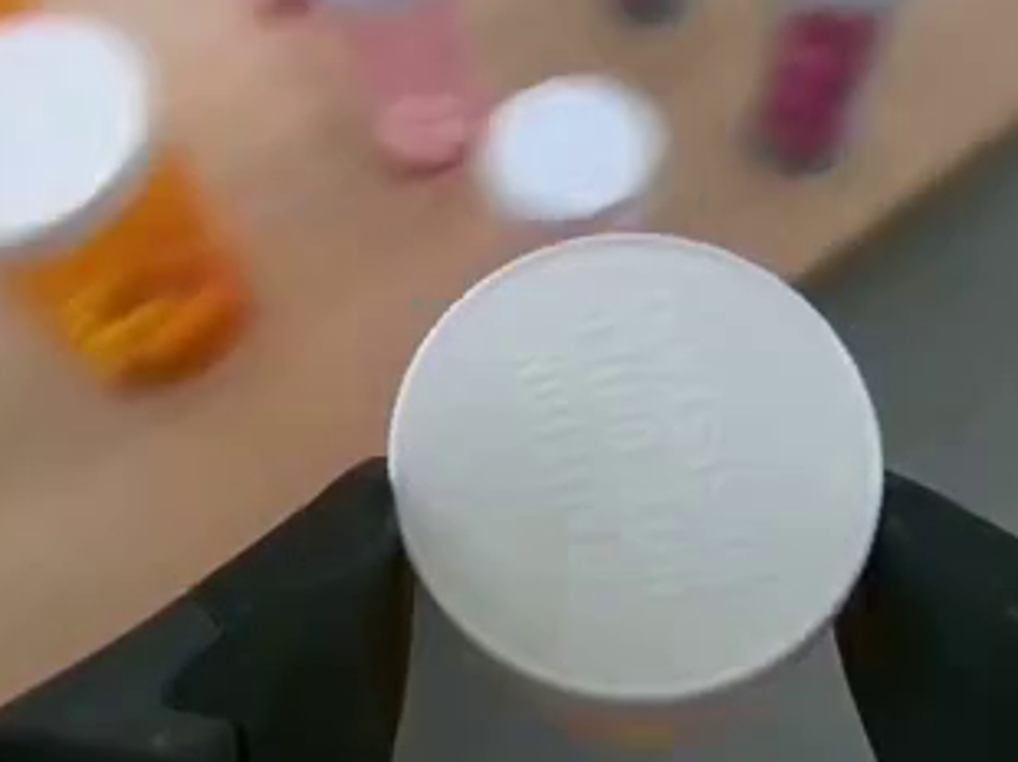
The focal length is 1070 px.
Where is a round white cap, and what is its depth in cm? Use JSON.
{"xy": [635, 431], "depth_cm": 9.7}
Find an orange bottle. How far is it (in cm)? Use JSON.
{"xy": [31, 179], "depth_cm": 16.6}
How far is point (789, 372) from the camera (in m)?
0.100
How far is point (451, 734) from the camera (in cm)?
22.8
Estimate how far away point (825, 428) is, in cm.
9.7
